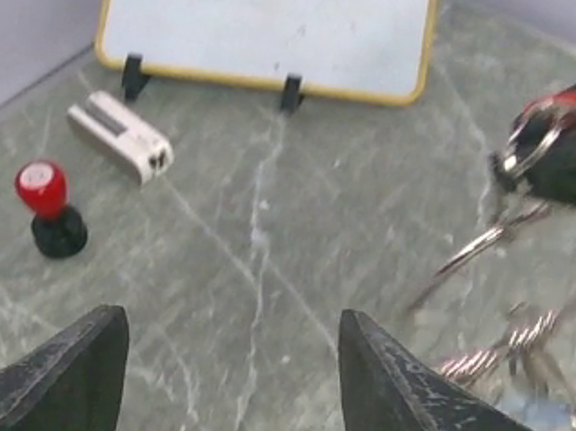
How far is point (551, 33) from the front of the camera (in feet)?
2.543

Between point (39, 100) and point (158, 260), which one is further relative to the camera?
point (39, 100)

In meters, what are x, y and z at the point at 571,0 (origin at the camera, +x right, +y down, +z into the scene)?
(0.289, -0.219, 0.742)

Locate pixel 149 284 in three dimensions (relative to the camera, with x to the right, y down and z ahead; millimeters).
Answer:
(-104, 52, 530)

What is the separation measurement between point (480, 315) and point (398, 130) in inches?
7.72

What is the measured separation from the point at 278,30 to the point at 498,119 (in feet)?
0.696

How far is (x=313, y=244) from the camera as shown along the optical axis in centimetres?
55.5

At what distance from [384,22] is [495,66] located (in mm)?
130

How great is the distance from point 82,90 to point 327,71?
0.233 m

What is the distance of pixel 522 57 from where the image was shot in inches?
27.68

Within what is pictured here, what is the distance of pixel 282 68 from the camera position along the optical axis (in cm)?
63.8

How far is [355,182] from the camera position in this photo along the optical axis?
596 millimetres

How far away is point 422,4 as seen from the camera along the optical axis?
638mm

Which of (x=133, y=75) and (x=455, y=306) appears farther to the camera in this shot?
(x=133, y=75)

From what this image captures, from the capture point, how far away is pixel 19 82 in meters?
0.689

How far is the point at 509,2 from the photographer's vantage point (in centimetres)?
78.8

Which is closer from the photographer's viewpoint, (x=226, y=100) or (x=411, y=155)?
(x=411, y=155)

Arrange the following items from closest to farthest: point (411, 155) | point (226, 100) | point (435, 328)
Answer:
point (435, 328) < point (411, 155) < point (226, 100)

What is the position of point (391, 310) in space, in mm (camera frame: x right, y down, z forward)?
(75, 69, 517)

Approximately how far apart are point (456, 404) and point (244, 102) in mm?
580

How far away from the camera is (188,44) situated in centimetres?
64.6

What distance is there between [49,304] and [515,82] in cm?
46.2

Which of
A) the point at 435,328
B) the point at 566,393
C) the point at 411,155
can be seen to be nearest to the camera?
the point at 566,393
